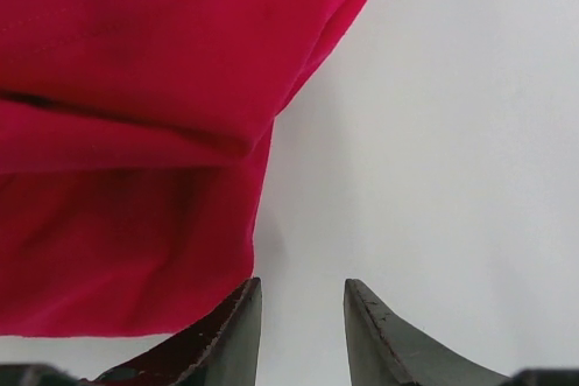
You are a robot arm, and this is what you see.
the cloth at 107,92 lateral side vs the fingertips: left
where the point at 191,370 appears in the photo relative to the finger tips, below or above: below
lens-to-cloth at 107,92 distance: 10.7 cm
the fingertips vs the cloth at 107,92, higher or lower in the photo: lower
